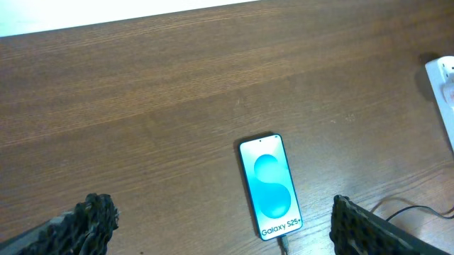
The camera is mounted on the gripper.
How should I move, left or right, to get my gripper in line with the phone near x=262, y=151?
right

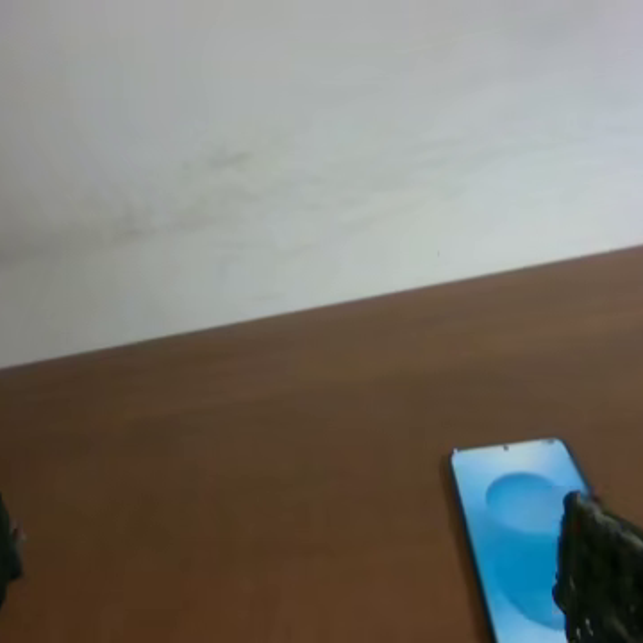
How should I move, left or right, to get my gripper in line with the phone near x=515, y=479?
right

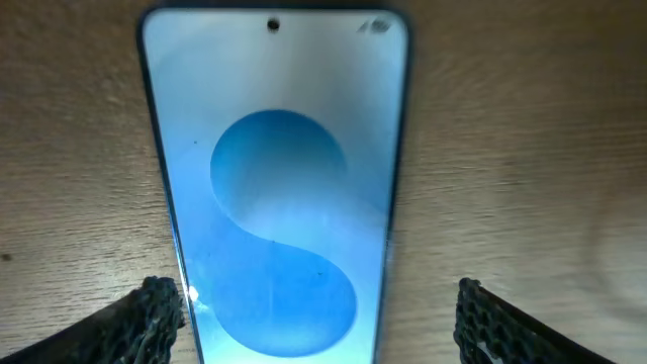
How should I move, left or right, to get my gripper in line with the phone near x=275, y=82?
left

